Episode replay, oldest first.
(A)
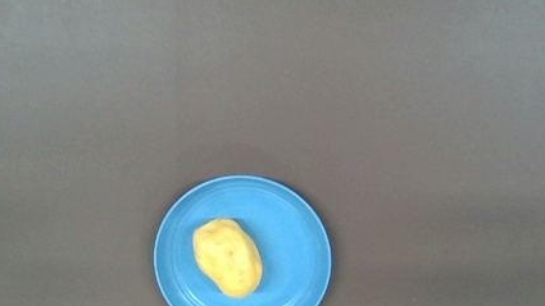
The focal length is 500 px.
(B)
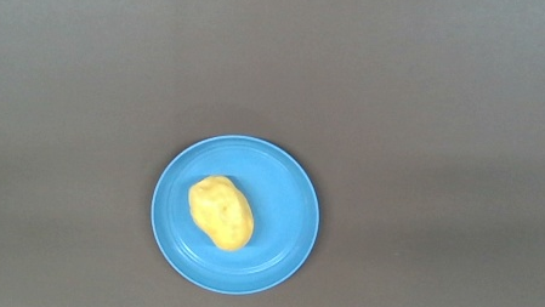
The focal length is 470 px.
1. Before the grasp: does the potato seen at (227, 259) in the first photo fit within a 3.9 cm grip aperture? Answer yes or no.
no
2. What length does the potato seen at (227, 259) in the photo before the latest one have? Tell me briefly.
It measures roughly 8.7 cm.
